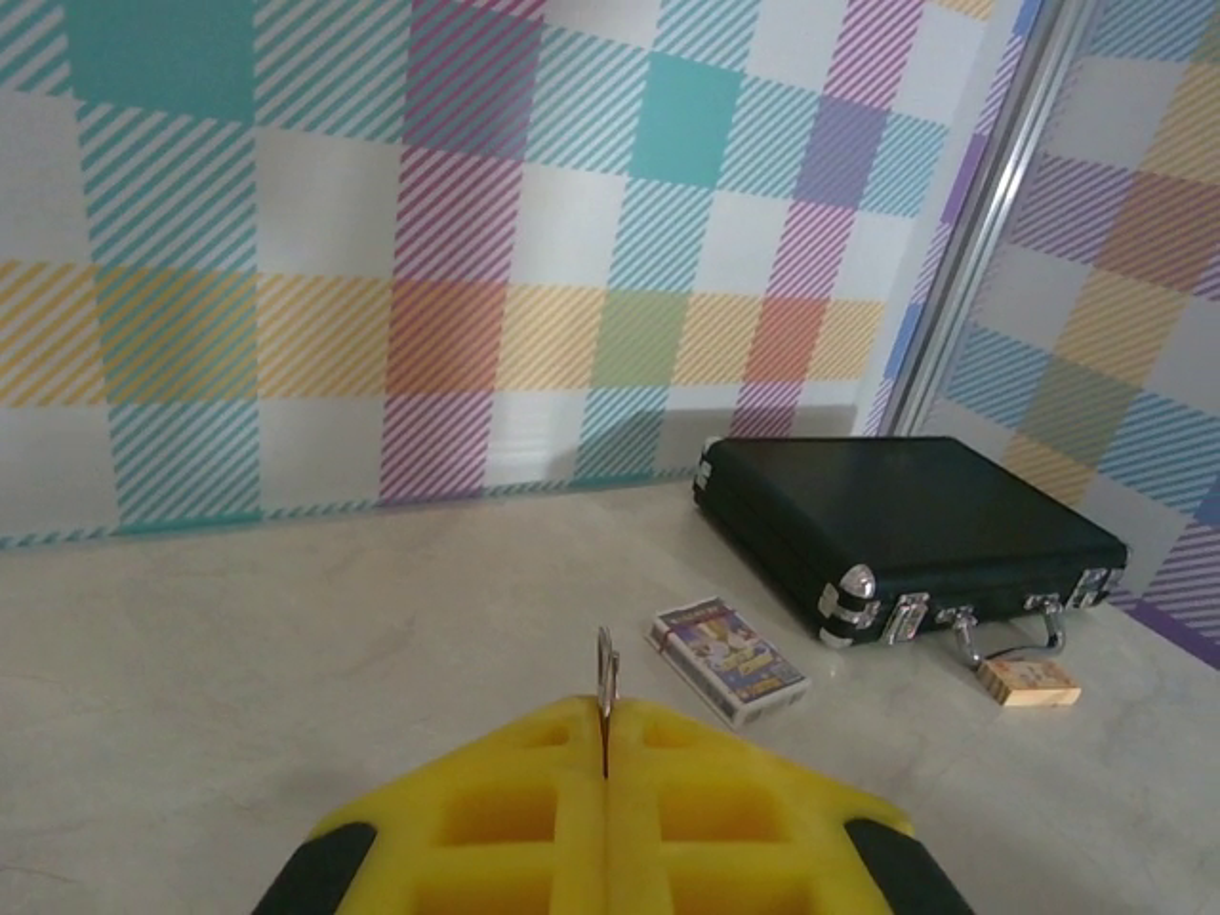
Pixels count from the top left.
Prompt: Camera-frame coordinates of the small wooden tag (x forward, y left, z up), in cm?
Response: (49.7, -28.9, -14.7)

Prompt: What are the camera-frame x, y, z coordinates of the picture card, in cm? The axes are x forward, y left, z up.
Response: (45.3, -7.9, -12.0)

